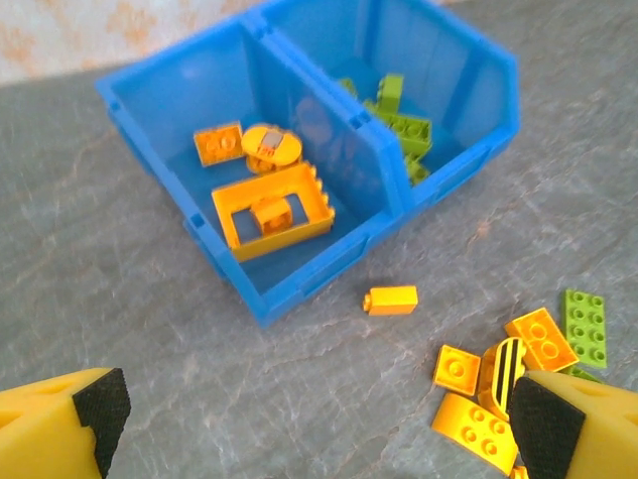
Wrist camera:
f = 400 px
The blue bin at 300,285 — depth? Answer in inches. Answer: ~12.3 inches
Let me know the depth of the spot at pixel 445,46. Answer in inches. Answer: ~15.2 inches
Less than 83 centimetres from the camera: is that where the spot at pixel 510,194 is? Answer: yes
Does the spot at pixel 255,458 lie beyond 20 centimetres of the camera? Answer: yes
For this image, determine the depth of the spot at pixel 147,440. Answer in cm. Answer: ~31.1 centimetres
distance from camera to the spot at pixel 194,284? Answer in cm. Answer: ~36.9 centimetres
